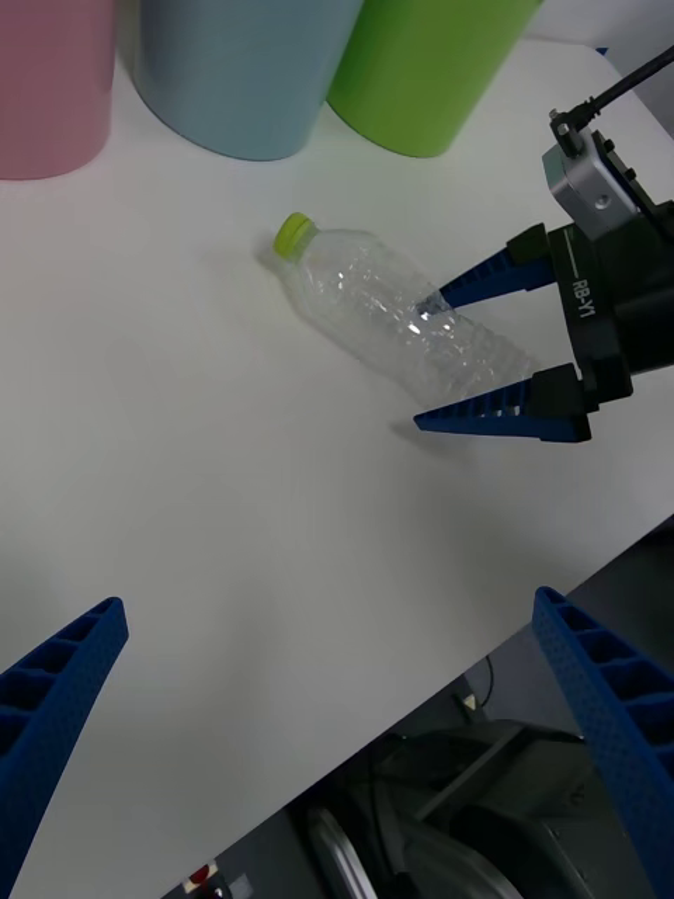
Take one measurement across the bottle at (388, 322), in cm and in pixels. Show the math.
True size ≈ 7.4 cm
Edge pixels: (361, 358), (425, 277)
Size in pixels = √((425 - 361)² + (358 - 277)²) = 103 px
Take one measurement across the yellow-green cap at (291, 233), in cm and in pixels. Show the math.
True size ≈ 3.2 cm
Edge pixels: (278, 254), (304, 214)
Size in pixels = √((304 - 278)² + (254 - 214)²) = 48 px
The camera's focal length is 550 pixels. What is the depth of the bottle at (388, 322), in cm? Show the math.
Depth = focal length × true size / size in pixels = 550 × 7.4 / 103 = 39.5 cm
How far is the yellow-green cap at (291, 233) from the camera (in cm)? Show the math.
Depth = focal length × true size / size in pixels = 550 × 3.2 / 48 = 36.7 cm
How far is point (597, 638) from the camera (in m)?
0.13
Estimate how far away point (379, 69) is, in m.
0.46
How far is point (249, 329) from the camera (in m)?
0.37
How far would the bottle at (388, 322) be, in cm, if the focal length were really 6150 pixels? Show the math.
Depth = focal length × true size / size in pixels = 6150 × 7.4 / 103 = 441.8 cm
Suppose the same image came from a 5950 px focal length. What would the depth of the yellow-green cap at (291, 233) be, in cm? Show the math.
Depth = focal length × true size / size in pixels = 5950 × 3.2 / 48 = 396.7 cm
